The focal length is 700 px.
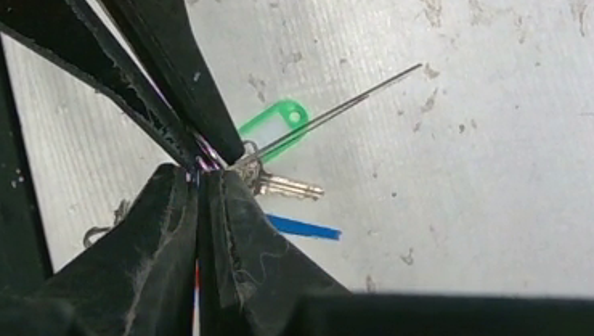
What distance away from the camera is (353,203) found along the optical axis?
368mm

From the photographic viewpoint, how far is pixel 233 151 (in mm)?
168

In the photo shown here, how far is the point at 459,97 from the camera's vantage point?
370 millimetres

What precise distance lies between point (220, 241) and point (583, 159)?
313 millimetres

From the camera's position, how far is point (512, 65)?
1.218ft

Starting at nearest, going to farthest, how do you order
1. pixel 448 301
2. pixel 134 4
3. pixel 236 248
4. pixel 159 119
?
1. pixel 448 301
2. pixel 236 248
3. pixel 134 4
4. pixel 159 119

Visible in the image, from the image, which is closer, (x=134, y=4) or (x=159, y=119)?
(x=134, y=4)

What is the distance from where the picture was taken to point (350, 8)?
36.7 cm

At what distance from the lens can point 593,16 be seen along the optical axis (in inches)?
14.69

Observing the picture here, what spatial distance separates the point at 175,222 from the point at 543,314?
0.083 meters

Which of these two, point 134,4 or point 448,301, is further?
point 134,4

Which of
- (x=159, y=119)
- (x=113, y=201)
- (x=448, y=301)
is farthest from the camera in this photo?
(x=113, y=201)

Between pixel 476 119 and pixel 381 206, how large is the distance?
0.066 m

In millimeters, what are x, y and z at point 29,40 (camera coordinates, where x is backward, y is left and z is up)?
(-125, 50, 24)

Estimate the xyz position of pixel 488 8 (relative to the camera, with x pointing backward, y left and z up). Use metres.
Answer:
(-0.370, -0.099, 0.083)

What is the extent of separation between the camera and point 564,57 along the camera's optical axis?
37.3 centimetres

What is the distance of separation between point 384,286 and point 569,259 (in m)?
0.093

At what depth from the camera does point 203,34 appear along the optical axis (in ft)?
1.190

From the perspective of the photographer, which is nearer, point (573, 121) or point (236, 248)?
point (236, 248)

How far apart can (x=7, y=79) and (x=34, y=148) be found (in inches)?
1.61

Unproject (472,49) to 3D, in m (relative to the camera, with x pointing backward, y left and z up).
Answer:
(-0.370, -0.090, 0.062)

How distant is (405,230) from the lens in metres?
0.369

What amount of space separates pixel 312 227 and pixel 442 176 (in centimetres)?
7.1
